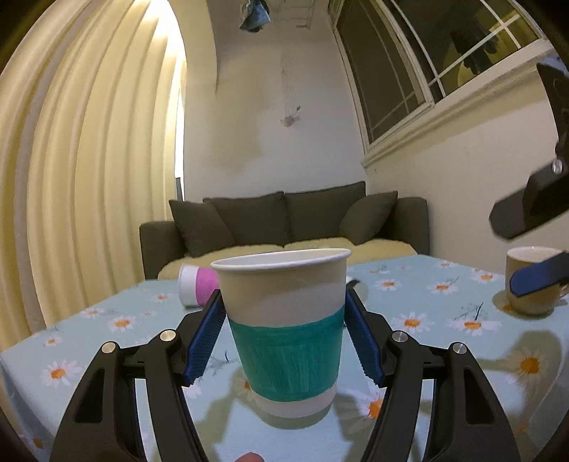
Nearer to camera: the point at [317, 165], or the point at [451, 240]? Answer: point at [451, 240]
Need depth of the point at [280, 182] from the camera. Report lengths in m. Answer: 1.5
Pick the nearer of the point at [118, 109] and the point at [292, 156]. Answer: point at [118, 109]
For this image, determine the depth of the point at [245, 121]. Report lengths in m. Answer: 1.5
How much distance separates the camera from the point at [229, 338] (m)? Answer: 0.2
